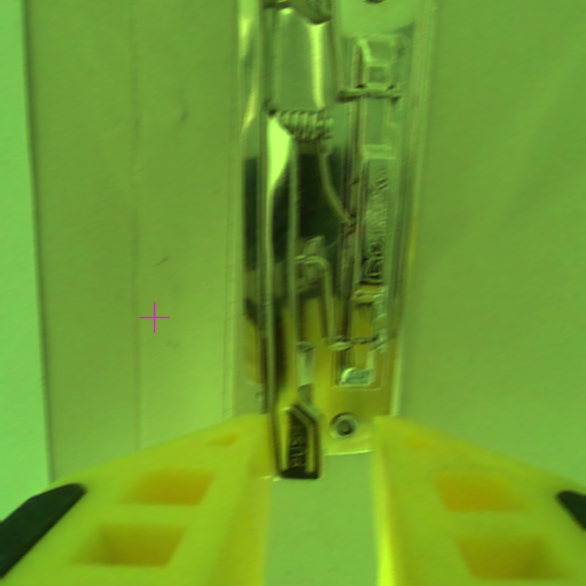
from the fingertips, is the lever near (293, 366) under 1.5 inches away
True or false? true
